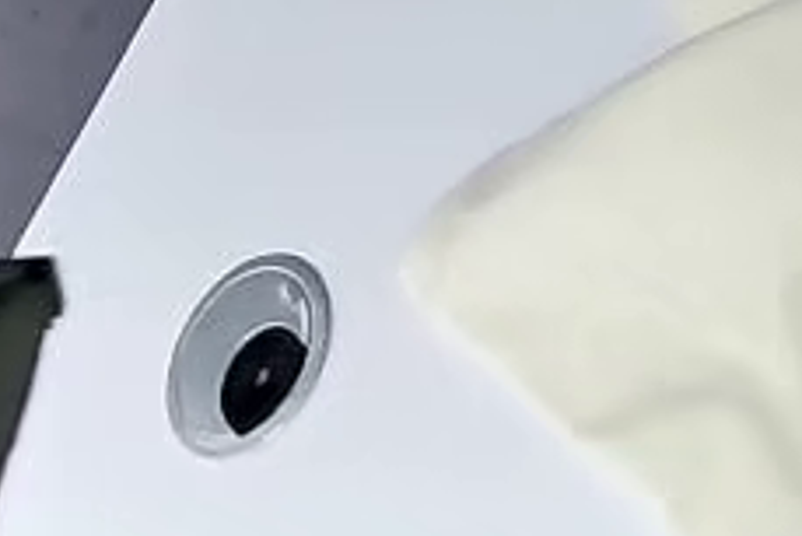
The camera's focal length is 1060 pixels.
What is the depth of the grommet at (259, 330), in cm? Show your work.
Physical span ~ 6.5 cm
Opposite edges: (200, 451), (297, 256)
Apparent span = sqrt((297 - 200)**2 + (451 - 256)**2) = 218 px
Depth = focal length * physical span / apparent span = 1060 * 6.5 / 218 = 31.6 cm
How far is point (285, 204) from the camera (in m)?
0.35
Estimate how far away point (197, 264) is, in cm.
36.1
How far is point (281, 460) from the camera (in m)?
0.30
